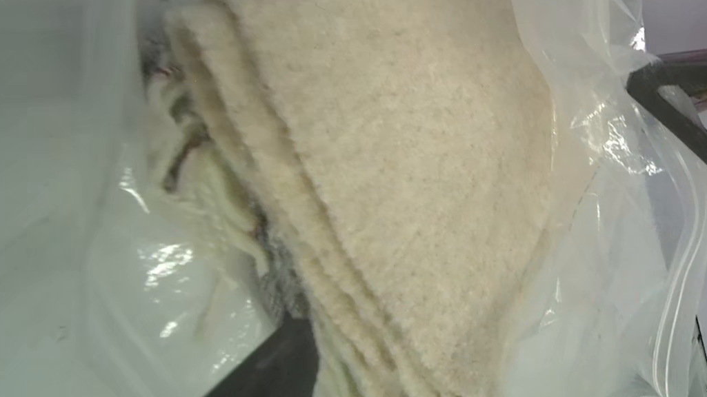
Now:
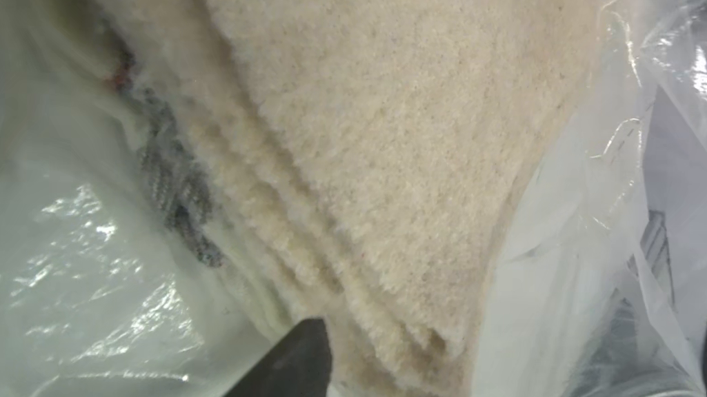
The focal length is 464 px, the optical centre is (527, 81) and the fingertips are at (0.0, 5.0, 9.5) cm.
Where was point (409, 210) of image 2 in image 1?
[440, 305]
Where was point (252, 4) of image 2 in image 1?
[338, 179]
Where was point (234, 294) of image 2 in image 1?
[320, 379]
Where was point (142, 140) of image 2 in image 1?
[266, 269]
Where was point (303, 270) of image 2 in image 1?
[369, 354]
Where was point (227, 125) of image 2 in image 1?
[323, 257]
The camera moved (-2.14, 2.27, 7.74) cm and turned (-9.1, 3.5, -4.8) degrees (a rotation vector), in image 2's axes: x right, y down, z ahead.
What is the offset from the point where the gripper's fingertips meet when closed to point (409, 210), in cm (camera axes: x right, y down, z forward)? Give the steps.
In image 1: (440, 305)
Lens distortion: small
Without the rotation = (440, 305) rotated by (9.1, -3.5, 4.8) degrees = (402, 214)
Disparity in x = 402 - 409 = -7 px, too small to triangulate
Depth ≈ 17.5 cm
Right of the camera ≈ -4.5 cm
Down from the camera ≈ 4.5 cm
Offset = (right, down, depth) - fingertips = (-4.5, 4.5, 17.5) - (0.0, 5.0, 9.5) = (-4.5, -0.5, 8.0) cm
Is that point where the fingertips would close? no
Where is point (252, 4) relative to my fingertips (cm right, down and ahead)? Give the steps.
In image 1: (338, 179)
Lens distortion: small, but non-square pixels can throw off triangulation
Depth ≈ 13.0 cm
Right of the camera ≈ -7.7 cm
Down from the camera ≈ -2.0 cm
Offset = (right, down, depth) - fingertips = (-7.7, -2.0, 13.0) - (0.0, 5.0, 9.5) = (-7.7, -7.0, 3.5) cm
Is that point where the fingertips would close? no
